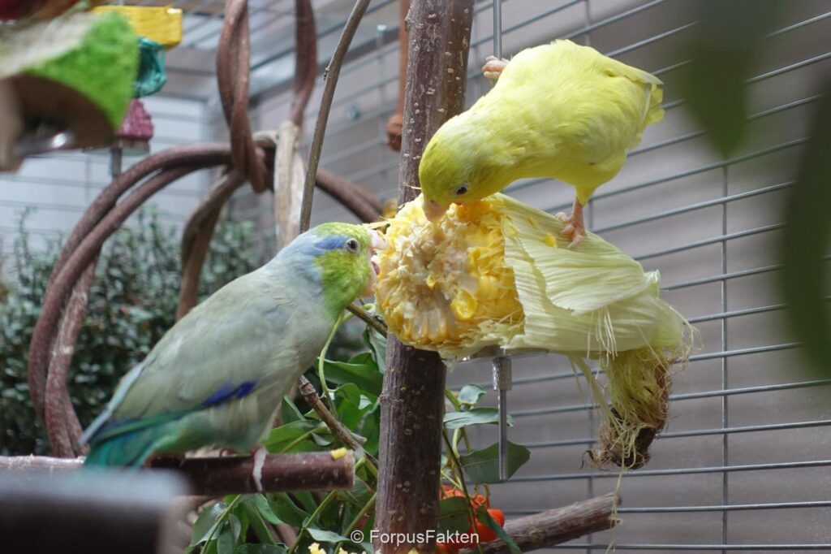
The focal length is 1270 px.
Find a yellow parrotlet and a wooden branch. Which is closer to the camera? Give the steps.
Yellow parrotlet: pixel (542, 128), depth ≈ 42.7 cm
Wooden branch: pixel (272, 473), depth ≈ 38.6 cm
Compare the depths: 38.6 < 42.7
Closer: wooden branch
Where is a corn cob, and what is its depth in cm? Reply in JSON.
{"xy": [537, 305], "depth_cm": 41.3}
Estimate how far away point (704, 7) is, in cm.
20.6
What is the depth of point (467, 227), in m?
0.432
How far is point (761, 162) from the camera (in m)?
0.205
